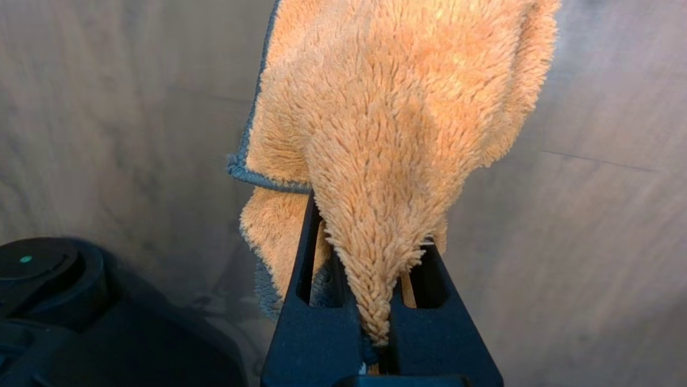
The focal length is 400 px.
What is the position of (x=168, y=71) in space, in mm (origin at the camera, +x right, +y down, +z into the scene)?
(-175, -122, 389)

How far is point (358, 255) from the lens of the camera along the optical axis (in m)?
0.086

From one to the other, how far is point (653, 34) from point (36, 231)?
0.690 metres

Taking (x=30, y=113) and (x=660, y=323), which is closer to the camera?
(x=30, y=113)

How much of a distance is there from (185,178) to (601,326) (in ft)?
1.708

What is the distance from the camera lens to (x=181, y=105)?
1.319ft

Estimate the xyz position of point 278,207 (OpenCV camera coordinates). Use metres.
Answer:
(-0.022, 0.005, 0.134)

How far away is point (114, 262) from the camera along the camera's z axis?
48.5cm

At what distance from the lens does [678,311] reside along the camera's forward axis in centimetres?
46.9

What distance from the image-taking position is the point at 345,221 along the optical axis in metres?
0.088

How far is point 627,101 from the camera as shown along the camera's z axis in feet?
1.240

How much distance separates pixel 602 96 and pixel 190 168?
418 mm

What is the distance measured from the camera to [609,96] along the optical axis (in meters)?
0.377

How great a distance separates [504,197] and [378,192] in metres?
0.372

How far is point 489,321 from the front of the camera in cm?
48.9

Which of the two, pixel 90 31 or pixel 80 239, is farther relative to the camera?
pixel 80 239

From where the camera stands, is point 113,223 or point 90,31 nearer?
point 90,31
